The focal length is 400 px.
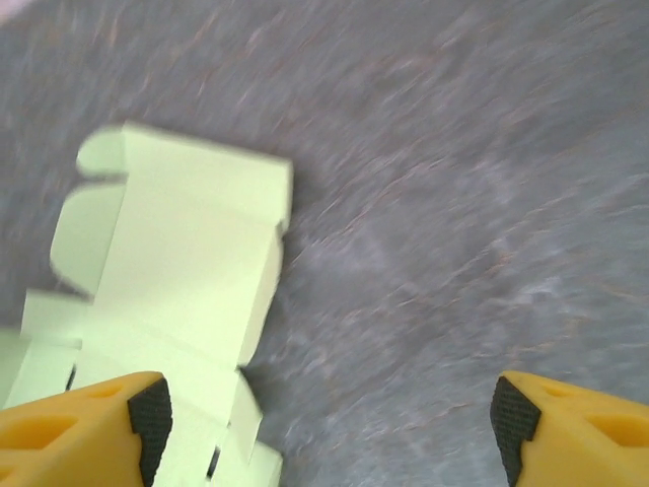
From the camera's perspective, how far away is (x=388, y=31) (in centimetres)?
24.5

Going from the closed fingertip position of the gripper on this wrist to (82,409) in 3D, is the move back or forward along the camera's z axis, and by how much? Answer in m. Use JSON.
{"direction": "back", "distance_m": 0.023}

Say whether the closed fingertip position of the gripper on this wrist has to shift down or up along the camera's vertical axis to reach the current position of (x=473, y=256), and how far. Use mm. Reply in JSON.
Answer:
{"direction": "up", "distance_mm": 26}

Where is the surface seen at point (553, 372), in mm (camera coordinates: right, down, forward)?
(116, 68, 203)

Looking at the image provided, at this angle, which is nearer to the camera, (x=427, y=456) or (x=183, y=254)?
(x=427, y=456)

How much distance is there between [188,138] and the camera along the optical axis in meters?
0.295

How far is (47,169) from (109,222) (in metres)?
0.092

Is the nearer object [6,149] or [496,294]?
[496,294]

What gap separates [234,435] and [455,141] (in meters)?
0.236

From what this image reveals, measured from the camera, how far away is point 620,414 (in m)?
0.069

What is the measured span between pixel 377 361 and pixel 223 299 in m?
0.114

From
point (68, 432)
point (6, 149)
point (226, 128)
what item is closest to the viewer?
point (68, 432)

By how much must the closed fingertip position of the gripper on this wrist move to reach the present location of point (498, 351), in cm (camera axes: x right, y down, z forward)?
(9.1, 2.5, 11.9)

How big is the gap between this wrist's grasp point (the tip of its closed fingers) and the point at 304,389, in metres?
0.169

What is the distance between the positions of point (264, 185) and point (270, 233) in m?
0.034

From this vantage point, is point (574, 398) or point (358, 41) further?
point (358, 41)

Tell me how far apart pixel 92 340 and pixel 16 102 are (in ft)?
0.780

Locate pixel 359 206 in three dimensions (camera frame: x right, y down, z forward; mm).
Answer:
(19, -21, 245)

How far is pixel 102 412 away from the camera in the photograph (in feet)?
0.228

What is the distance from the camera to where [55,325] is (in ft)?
1.091

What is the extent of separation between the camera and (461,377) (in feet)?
0.716

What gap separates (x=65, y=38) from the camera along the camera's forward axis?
349 millimetres

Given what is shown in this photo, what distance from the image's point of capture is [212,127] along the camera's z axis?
288 mm

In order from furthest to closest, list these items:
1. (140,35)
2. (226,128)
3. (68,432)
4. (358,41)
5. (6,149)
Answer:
1. (6,149)
2. (140,35)
3. (226,128)
4. (358,41)
5. (68,432)

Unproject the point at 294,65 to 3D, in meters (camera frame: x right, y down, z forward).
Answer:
(-0.023, -0.118, 0.267)

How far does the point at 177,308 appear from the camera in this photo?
0.947 ft

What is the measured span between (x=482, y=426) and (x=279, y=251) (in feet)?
0.515
